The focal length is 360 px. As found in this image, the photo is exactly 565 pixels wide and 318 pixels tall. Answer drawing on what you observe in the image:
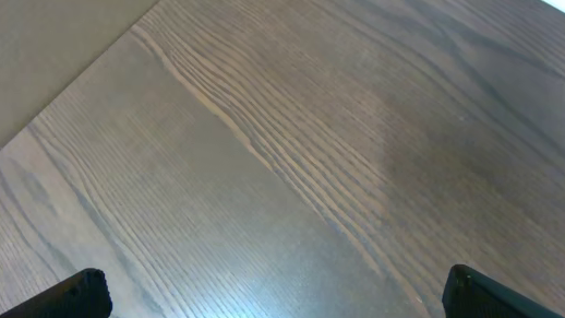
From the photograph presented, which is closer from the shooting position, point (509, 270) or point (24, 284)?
point (509, 270)

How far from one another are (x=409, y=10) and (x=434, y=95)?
0.12 metres

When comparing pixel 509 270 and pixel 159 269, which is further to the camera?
pixel 159 269

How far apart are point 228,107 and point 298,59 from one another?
10.4 centimetres

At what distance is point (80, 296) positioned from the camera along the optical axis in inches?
3.19

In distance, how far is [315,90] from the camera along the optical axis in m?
0.42

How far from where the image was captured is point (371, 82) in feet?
1.36

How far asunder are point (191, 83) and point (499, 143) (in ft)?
1.18

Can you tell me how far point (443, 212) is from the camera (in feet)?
1.20

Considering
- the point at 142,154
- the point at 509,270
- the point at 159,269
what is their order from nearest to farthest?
the point at 509,270 < the point at 159,269 < the point at 142,154

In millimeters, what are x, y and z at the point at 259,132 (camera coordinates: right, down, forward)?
(-28, -31, 419)

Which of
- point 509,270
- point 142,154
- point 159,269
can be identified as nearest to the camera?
point 509,270

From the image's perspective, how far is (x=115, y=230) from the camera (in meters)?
0.41

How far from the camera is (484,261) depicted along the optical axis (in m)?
0.35

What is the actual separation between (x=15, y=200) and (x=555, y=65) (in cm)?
66.0

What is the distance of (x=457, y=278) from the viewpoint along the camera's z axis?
93 millimetres

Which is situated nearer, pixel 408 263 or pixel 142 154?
pixel 408 263

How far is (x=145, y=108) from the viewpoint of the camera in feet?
1.48

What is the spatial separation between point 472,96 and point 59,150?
0.51 metres

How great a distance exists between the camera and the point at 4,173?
1.486ft

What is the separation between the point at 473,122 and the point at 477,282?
13.68 inches

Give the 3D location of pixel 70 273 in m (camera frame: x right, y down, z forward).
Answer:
(-0.250, 0.134, 0.402)

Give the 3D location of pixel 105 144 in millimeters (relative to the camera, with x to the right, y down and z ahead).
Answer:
(-228, -18, 444)
